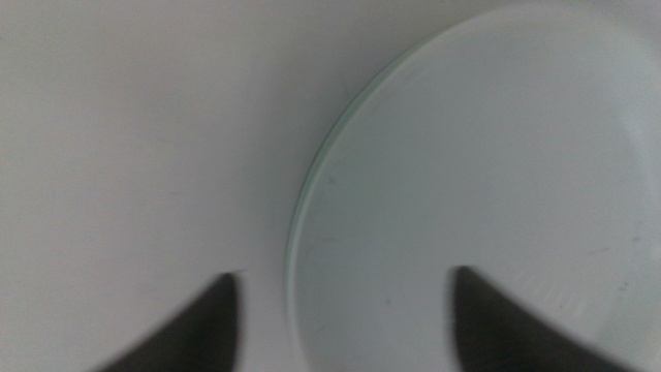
Question: What depth would a depth sensor at the camera report for the spot at column 252, row 112?
Answer: 163 millimeters

Question: By how much does the camera's distance to the spot at column 195, row 165 exceed its distance to the spot at column 568, row 357?
Answer: 83 millimeters

Question: is the camera less than 79 millimeters away from the spot at column 251, row 157
Answer: No

Question: Can you tell how far the spot at column 133, row 283 is from the camera?
Answer: 159 millimeters

Question: how far away is the spot at column 388, row 228 from the camera in this shot
Answer: 187 millimeters

Question: If you stretched a string from the spot at column 195, row 165 straight to the spot at column 252, row 112, how long would it be?
Answer: 27 millimeters

Question: How far is the spot at column 251, row 157 from the spot at column 16, row 81?
Answer: 73 millimeters

Question: I need to know if the spot at column 16, row 81 is closer than 240 millimeters to the camera.
Answer: Yes

